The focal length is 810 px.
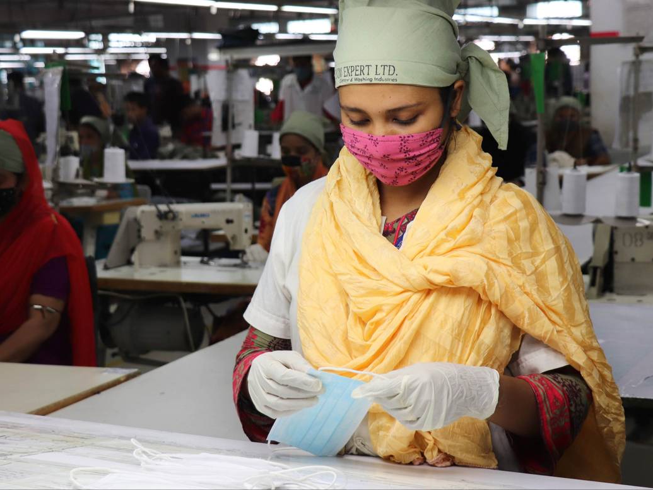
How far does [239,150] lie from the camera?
7035 mm

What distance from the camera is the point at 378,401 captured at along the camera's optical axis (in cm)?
117

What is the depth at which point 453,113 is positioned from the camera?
1497 mm

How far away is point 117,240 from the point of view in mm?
4089

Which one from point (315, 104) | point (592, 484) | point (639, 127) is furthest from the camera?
point (315, 104)

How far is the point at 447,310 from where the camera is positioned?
1.32 metres

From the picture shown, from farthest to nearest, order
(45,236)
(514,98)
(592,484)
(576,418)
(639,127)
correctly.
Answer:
1. (514,98)
2. (639,127)
3. (45,236)
4. (576,418)
5. (592,484)

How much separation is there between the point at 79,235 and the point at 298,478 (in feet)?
11.9

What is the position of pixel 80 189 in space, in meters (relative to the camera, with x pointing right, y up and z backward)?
(-1.49, 0.34, -4.91)

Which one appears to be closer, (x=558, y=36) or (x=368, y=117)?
(x=368, y=117)

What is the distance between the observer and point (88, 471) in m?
1.15

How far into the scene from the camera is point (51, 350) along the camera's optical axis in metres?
2.98

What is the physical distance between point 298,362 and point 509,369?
42cm

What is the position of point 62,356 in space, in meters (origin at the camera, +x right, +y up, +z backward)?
(-0.98, -0.41, -3.02)

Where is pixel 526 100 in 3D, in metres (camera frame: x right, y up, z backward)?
(2.31, 1.67, -9.40)

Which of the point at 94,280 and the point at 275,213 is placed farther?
the point at 275,213

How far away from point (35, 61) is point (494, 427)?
657 inches

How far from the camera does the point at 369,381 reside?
49.4 inches

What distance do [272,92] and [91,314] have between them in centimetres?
654

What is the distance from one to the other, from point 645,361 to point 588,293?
0.95 m

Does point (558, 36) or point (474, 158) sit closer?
point (474, 158)

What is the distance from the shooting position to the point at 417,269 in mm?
1311

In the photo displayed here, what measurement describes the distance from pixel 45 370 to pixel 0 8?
16.2 m
